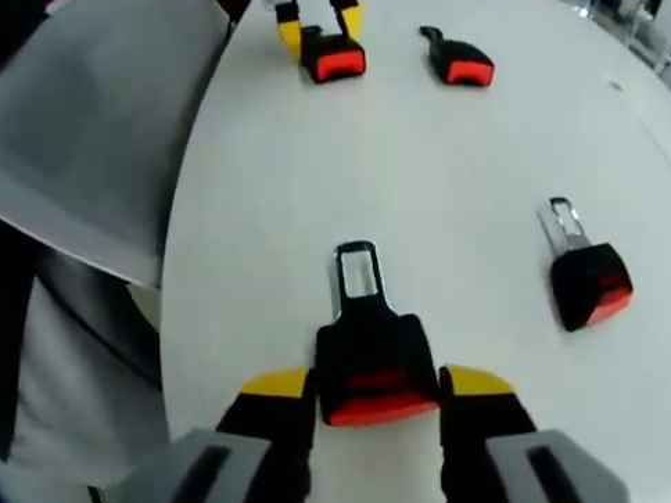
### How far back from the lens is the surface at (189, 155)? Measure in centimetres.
20.8 centimetres

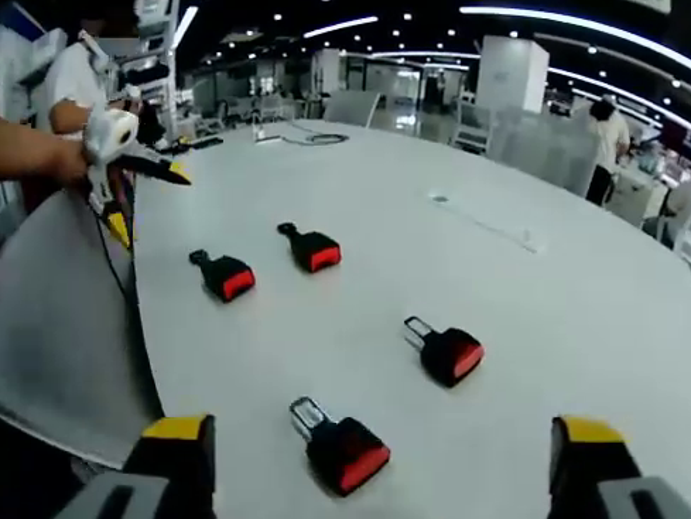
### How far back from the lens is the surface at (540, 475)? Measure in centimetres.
15.9 centimetres

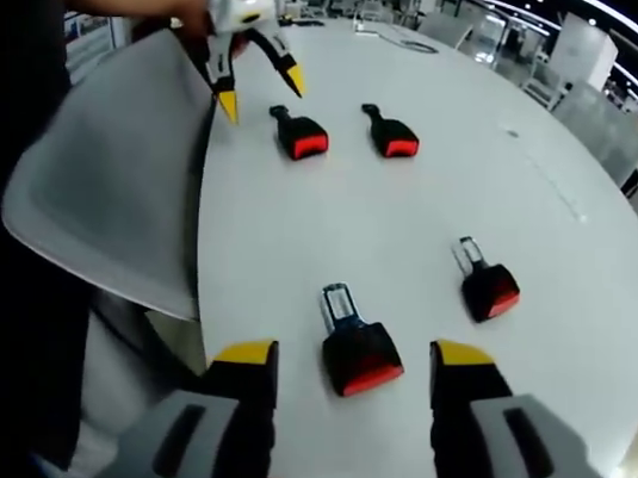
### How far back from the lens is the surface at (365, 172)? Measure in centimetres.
29.5 centimetres

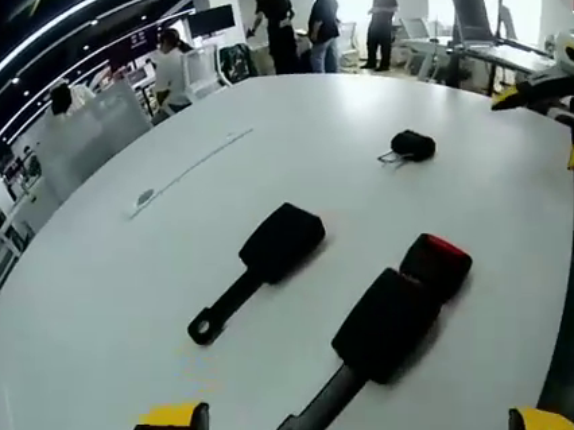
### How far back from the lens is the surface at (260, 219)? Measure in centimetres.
32.4 centimetres

